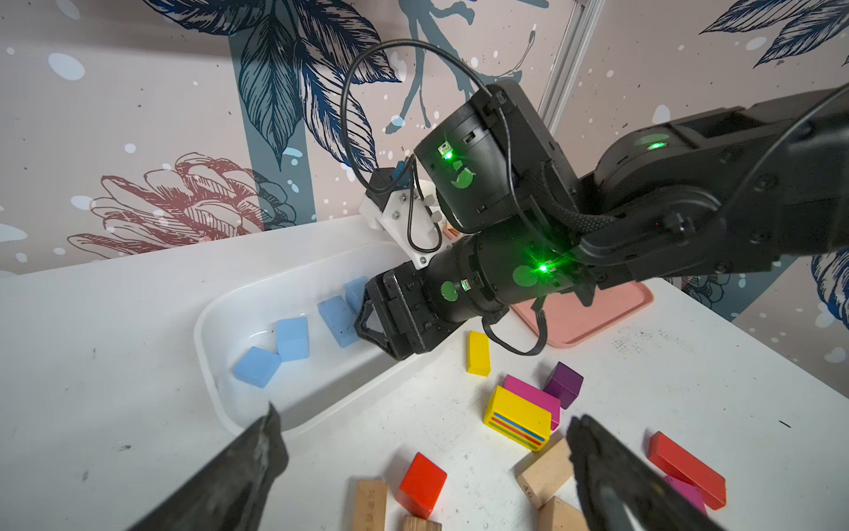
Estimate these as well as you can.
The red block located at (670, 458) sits 12 in from the camera.
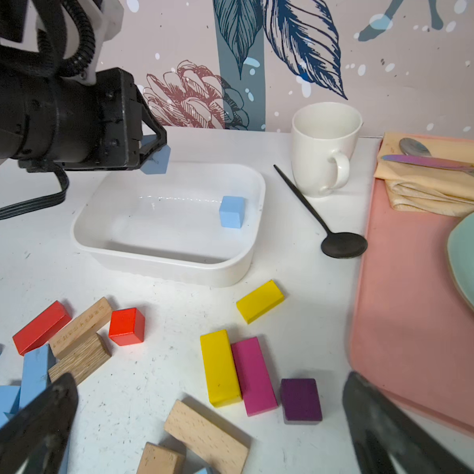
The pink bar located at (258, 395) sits 10 in from the camera.
